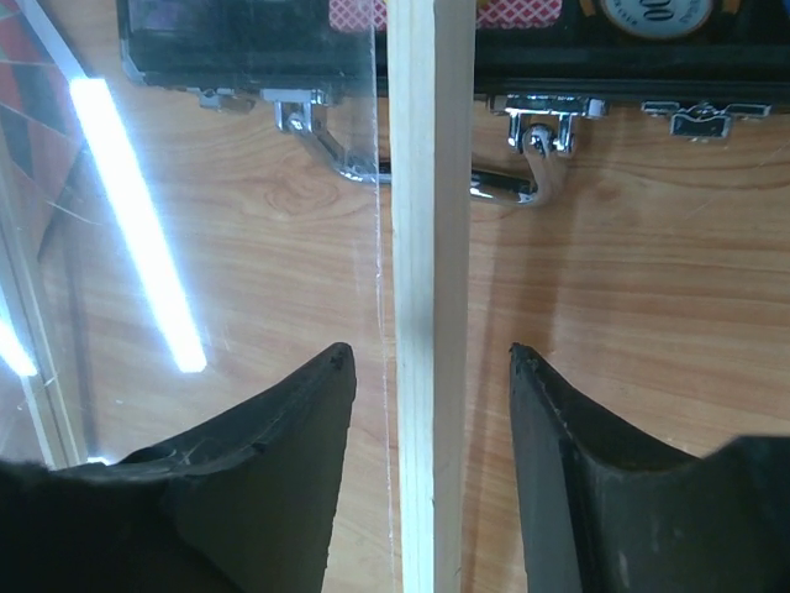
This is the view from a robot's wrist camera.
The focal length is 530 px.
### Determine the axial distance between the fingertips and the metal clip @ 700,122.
3.2 centimetres

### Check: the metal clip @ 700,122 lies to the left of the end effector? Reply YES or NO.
NO

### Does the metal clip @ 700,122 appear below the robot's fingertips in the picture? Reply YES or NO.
NO

